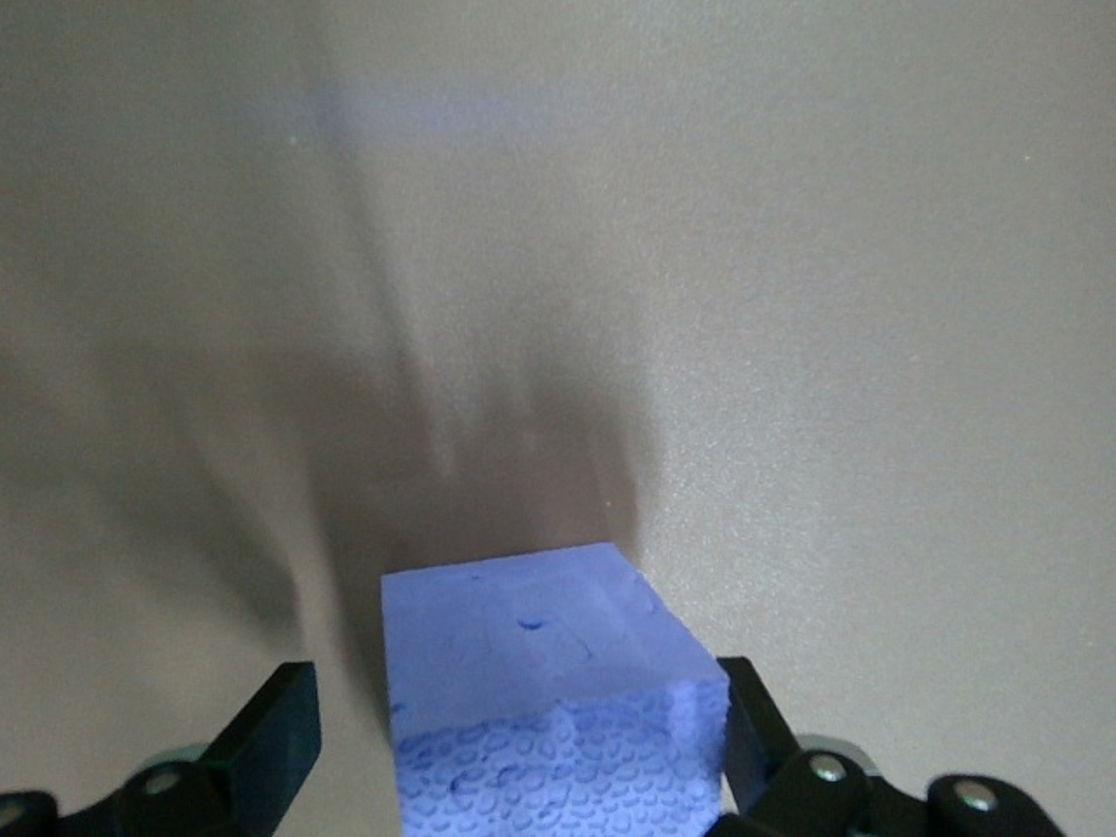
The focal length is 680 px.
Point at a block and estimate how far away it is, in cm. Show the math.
Pixel: (560, 707)
Edges: (389, 690), (726, 690)
Size in the image = 726 - 389 = 337 px
Physical size ≈ 6.0 cm
Distance = focal length * physical size / size in the image = 680 * 6.0 / 337 = 12.1 cm
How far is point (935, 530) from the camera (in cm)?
18.7
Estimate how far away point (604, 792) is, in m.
0.119
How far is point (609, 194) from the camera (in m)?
0.157
